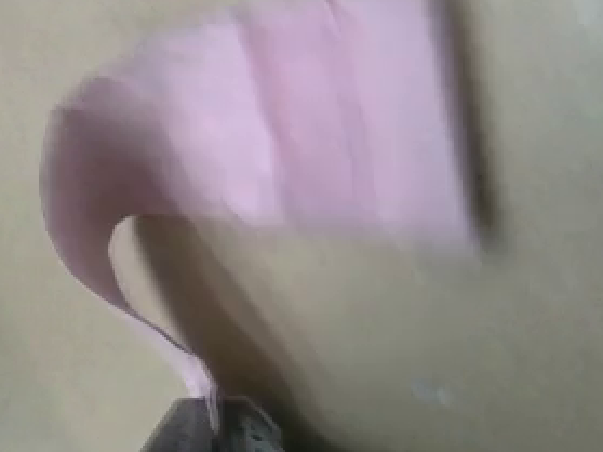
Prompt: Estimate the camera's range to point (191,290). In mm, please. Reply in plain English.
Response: From the viewpoint of this photo, point (191,290) is 157 millimetres away.

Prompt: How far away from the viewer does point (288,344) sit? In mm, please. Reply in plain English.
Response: The distance from the camera to point (288,344) is 138 millimetres.

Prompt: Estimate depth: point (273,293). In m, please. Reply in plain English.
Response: Relative to the camera, point (273,293) sits at a depth of 0.138 metres.

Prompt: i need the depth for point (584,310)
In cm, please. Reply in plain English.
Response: From the viewpoint of this photo, point (584,310) is 9.5 centimetres away.

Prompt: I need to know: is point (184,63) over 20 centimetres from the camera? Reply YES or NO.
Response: NO

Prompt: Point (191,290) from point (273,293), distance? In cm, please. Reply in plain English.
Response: As the crow flies, point (191,290) to point (273,293) is 2.4 centimetres.

